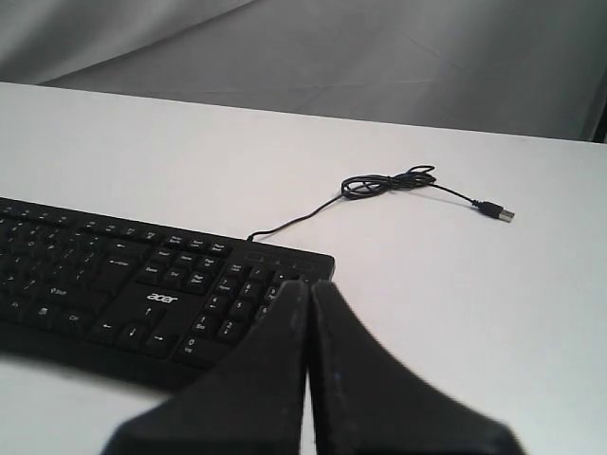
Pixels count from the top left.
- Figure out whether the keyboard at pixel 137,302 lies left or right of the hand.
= left
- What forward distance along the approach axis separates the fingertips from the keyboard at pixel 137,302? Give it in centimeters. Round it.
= 20
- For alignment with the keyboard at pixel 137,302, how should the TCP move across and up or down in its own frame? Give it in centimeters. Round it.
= 12 to the left / 11 down
